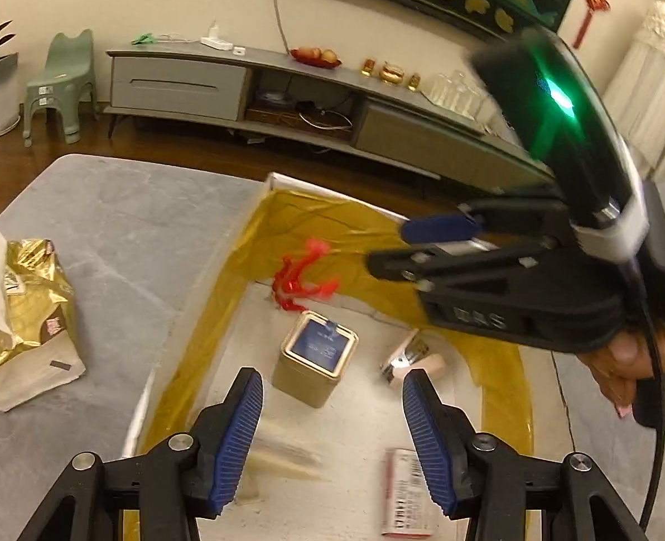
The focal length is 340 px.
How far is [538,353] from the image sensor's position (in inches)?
8.27

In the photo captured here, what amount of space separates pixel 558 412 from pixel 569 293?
0.333 m

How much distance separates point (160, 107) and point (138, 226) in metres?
1.193

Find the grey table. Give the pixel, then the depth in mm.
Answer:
[120,220], 339 mm

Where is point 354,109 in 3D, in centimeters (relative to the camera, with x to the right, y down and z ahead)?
(9.9, -72.2, 141.9)

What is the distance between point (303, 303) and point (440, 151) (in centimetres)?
129.1

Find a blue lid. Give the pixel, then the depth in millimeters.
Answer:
(316, 358), 231 millimeters

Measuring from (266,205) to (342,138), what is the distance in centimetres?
126.2

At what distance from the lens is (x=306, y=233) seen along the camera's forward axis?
285 mm

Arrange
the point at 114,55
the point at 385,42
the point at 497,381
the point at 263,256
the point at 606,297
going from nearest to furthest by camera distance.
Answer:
1. the point at 606,297
2. the point at 497,381
3. the point at 263,256
4. the point at 114,55
5. the point at 385,42

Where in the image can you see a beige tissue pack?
(276, 459)

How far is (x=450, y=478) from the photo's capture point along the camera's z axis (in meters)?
0.064

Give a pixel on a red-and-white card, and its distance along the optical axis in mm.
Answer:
[404,494], 204 mm

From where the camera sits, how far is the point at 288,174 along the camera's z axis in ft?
4.700

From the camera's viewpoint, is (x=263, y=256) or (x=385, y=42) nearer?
(x=263, y=256)

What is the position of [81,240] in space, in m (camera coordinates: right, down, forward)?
(-0.274, -0.036, 0.302)

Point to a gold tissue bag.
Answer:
(19, 322)

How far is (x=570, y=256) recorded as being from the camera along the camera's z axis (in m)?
0.107

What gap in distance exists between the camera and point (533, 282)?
10.7 centimetres

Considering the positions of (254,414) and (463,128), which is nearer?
(254,414)

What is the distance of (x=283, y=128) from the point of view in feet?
4.416

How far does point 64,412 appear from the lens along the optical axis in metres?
0.183

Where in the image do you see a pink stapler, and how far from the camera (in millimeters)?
(409, 361), 286 millimeters
